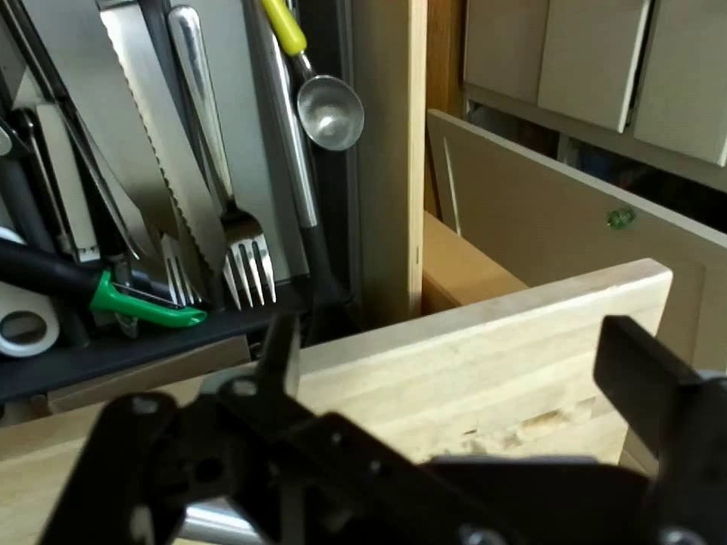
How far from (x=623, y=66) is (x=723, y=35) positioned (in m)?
0.14

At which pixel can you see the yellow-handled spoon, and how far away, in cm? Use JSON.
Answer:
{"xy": [331, 113], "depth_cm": 37.3}

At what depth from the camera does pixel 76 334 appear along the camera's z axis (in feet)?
1.35

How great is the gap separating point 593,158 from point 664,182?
0.444ft

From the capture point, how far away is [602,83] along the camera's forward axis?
2.757 ft

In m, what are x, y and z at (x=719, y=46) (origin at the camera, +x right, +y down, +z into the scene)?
(0.421, -0.268, 0.678)

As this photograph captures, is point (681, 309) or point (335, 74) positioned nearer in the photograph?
point (335, 74)

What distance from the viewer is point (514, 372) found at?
36.0cm

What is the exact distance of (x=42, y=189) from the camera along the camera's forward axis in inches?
14.17

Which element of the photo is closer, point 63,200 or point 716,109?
point 63,200

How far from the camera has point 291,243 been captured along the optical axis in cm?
45.8

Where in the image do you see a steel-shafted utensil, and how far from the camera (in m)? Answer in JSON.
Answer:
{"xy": [291, 121], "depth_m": 0.373}

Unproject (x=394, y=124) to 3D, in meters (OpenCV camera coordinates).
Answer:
(0.020, -0.098, 0.370)

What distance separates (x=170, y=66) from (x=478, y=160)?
0.77 metres

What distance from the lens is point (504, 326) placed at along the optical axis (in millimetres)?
337

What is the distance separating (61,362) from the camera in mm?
406

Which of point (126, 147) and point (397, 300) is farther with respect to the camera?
point (397, 300)

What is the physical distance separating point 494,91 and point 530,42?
13.9 cm

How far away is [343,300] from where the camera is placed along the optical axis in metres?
0.45
